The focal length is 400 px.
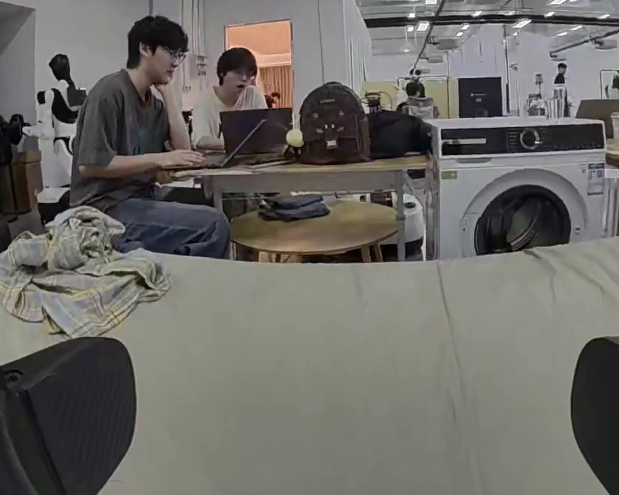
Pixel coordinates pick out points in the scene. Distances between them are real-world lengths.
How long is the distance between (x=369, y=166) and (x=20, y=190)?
4232 millimetres

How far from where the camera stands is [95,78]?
4.546 metres

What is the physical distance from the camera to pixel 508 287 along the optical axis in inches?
27.62

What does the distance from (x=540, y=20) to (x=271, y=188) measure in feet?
25.230

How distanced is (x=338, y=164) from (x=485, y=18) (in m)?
7.360

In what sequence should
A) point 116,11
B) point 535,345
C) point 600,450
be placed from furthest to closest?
point 116,11, point 535,345, point 600,450

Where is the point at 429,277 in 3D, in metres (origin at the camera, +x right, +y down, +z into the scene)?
(0.241, 0.068, 0.802)

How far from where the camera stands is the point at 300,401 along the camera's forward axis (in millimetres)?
481

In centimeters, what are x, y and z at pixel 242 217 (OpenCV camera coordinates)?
(-32.2, -14.0, 193.4)

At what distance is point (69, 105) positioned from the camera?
2.995 metres

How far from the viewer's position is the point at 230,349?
600mm

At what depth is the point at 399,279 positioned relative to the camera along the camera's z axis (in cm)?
81.5

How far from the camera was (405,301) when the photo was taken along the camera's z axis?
71.4cm

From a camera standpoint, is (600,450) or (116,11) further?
(116,11)

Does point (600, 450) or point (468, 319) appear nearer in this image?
point (600, 450)

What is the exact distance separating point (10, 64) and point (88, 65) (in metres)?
1.067

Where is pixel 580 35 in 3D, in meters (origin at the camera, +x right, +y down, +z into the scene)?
(5.462, -3.987, 6.014)

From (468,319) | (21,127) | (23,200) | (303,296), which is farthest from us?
(23,200)

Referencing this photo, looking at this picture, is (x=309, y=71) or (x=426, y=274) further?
(x=309, y=71)

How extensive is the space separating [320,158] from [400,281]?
63.1cm

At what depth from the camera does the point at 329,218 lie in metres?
1.814

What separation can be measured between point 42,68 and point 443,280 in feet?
16.174

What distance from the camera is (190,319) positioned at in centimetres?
69.0
